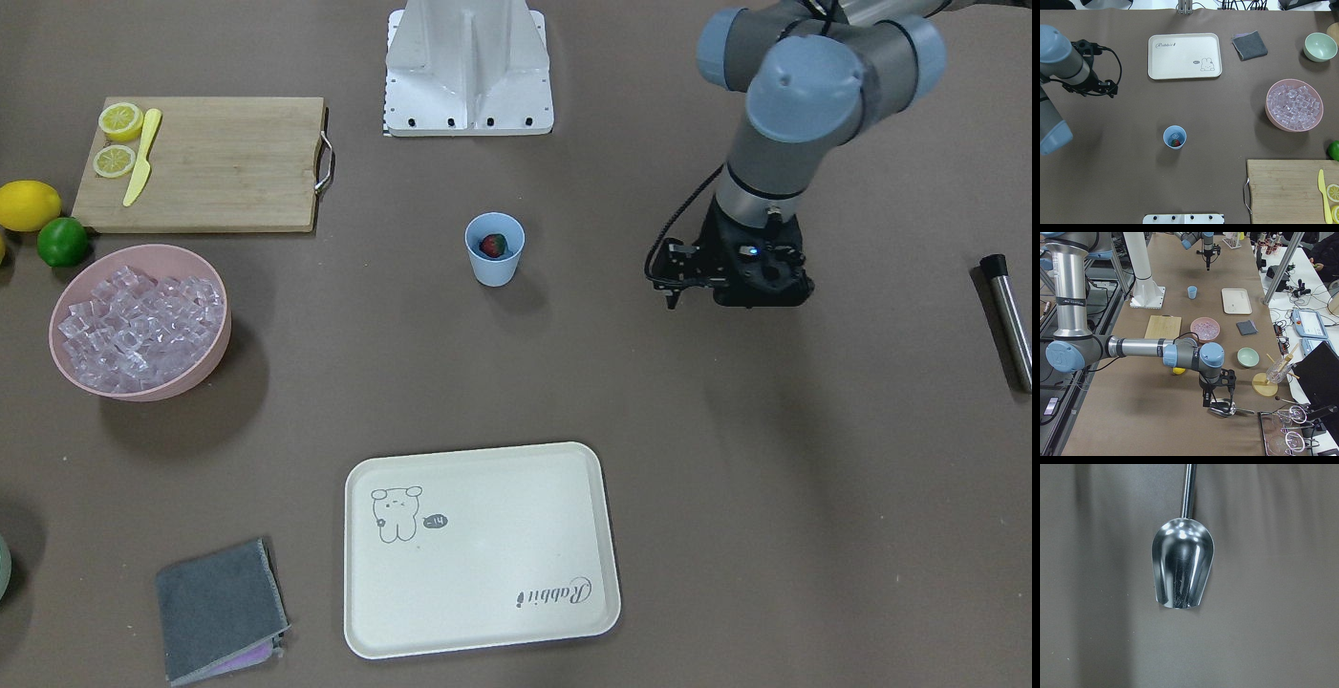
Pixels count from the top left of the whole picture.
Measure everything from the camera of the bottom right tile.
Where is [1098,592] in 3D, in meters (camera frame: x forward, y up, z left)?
(0.359, -0.029, 0.152)

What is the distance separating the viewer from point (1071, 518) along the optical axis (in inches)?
14.11

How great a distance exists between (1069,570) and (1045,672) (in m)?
0.170

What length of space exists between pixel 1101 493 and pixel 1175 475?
12.9 cm

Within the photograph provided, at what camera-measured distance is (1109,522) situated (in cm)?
36.3

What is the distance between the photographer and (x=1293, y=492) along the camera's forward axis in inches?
15.39

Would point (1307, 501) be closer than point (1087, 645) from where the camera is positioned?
No

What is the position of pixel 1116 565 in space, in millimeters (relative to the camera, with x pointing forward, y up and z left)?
(362, 16, 124)

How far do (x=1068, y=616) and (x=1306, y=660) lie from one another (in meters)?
0.417

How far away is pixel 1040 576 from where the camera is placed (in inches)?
13.85

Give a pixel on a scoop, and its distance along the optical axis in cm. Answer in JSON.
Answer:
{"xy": [1182, 569], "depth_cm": 34.1}

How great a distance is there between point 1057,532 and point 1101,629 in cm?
17.6

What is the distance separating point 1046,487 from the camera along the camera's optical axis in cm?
35.6

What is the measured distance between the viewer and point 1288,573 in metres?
0.386

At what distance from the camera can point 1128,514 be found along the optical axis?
1.201ft

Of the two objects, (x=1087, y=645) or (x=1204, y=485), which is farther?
(x=1204, y=485)

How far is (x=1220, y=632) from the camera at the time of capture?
0.374 metres
